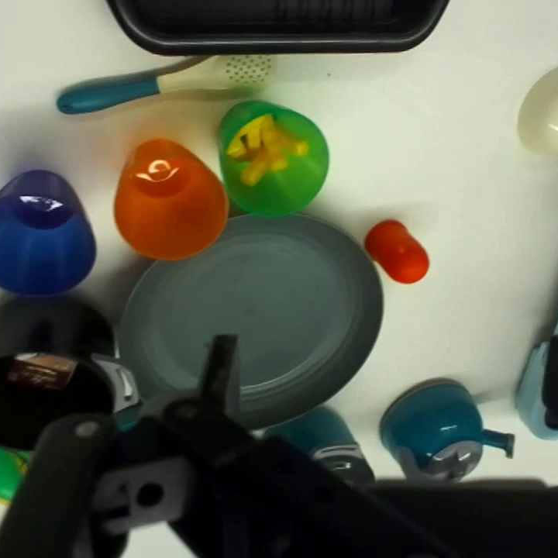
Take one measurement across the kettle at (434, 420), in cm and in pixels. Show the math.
Physical span ~ 11.7 cm
Edges: (410, 387), (471, 471)
Apparent span = sqrt((471 - 410)**2 + (471 - 387)**2) = 104 px
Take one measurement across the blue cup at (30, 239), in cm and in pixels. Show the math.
Physical span ~ 8.1 cm
Edges: (4, 186), (58, 294)
Apparent span = sqrt((58 - 4)**2 + (294 - 186)**2) = 121 px
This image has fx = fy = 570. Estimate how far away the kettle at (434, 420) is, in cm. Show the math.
Depth = focal length * physical span / apparent span = 570 * 11.7 / 104 = 64.1 cm
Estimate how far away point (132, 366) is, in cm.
51.4
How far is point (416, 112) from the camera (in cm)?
49.0
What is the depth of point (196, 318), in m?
0.535
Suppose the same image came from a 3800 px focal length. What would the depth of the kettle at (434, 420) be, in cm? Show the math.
Depth = focal length * physical span / apparent span = 3800 * 11.7 / 104 = 427.5 cm
